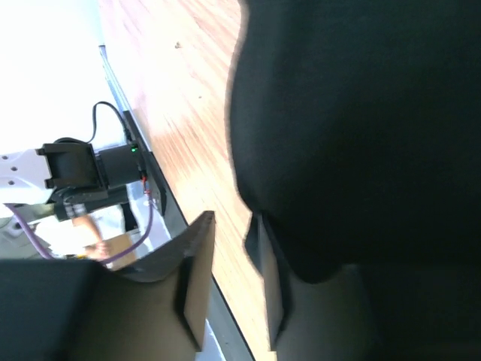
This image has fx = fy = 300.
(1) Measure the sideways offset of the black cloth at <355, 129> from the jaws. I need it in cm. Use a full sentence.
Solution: Lining my fingers up with the black cloth at <355, 129> takes a sideways move of 3.7 centimeters to the right.
